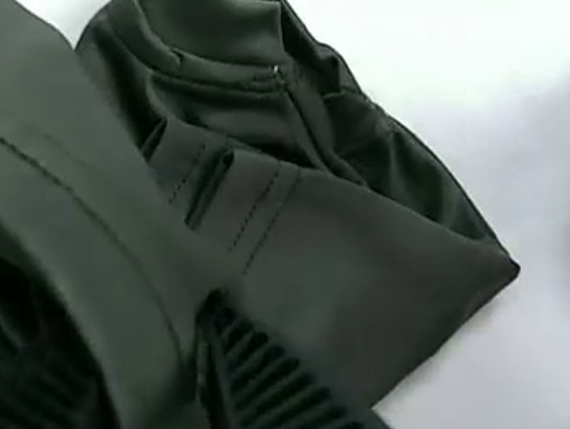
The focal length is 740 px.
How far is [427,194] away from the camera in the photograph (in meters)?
0.214

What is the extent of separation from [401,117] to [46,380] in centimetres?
14.0

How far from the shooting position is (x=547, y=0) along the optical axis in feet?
0.709

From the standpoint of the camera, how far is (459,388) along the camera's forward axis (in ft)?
0.731

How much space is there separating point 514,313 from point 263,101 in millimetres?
94

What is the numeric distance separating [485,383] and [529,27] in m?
0.102

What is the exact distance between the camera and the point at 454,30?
0.213 m

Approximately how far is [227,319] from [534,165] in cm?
12.8

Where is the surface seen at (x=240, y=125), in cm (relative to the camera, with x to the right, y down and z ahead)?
(-1.2, -2.4, 19.6)

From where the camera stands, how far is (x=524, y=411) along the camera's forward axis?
224 millimetres

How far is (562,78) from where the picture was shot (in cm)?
21.5

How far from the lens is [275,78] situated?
19.6 centimetres

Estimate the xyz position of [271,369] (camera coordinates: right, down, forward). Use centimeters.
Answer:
(-0.2, 2.2, 10.5)

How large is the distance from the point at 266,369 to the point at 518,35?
0.146 m

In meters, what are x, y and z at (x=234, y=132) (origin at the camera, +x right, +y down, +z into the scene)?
(-0.013, -0.022, 0.196)

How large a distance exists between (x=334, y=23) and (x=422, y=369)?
0.102 m

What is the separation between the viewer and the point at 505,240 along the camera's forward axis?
0.218m

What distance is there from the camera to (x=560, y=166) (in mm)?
216
